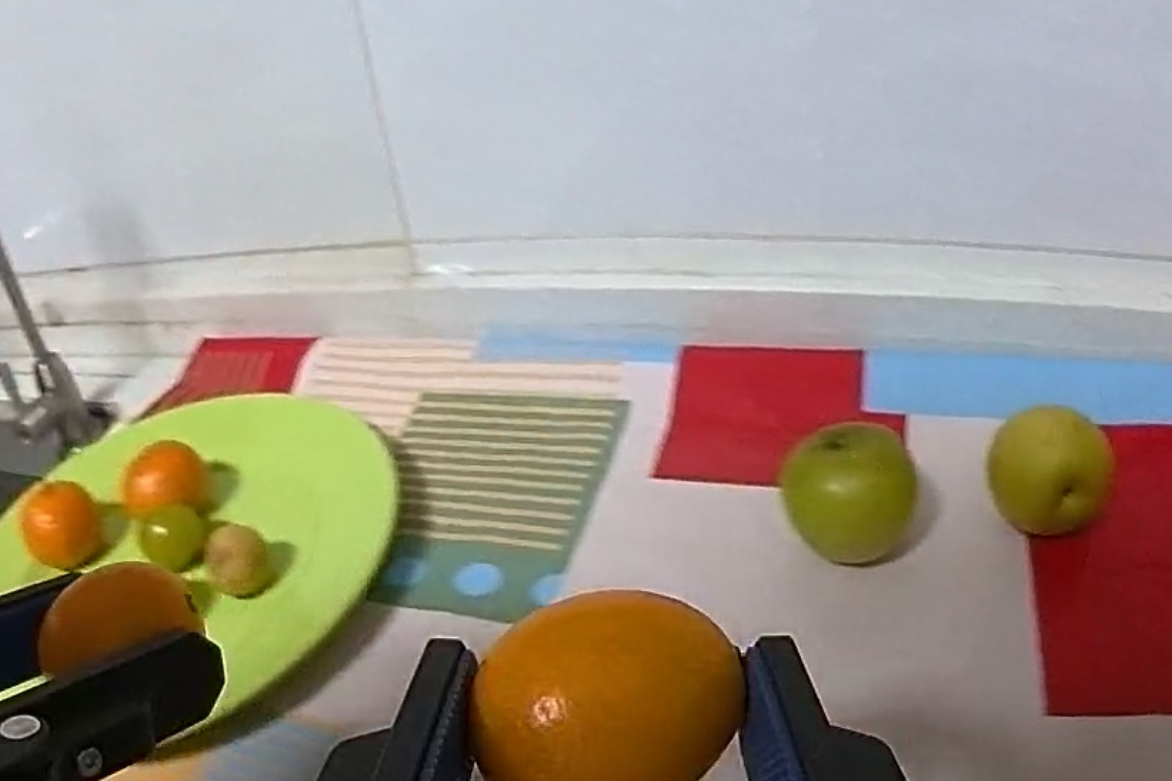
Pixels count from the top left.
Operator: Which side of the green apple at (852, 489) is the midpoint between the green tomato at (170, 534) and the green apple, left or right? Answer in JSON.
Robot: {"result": "left"}
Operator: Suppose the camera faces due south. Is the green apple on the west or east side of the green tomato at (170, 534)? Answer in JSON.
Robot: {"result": "west"}
